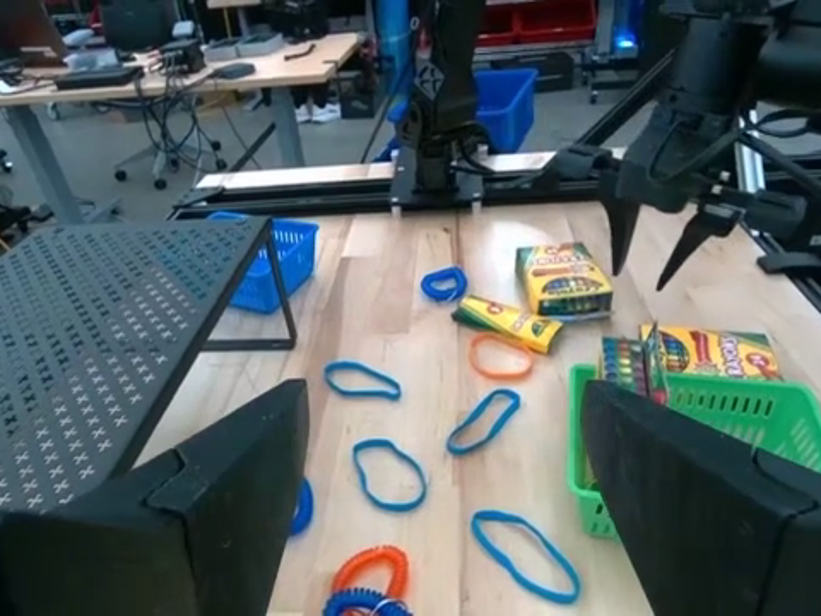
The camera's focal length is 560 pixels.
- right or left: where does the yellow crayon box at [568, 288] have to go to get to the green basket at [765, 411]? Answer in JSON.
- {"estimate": "right"}
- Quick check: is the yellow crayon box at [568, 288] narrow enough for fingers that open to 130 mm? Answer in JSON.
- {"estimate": true}
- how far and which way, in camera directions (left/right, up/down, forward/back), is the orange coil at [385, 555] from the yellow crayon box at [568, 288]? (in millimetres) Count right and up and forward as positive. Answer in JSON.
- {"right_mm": -171, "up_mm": -178, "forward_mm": -180}
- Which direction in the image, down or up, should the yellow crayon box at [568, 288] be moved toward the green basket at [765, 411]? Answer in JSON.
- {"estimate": "down"}
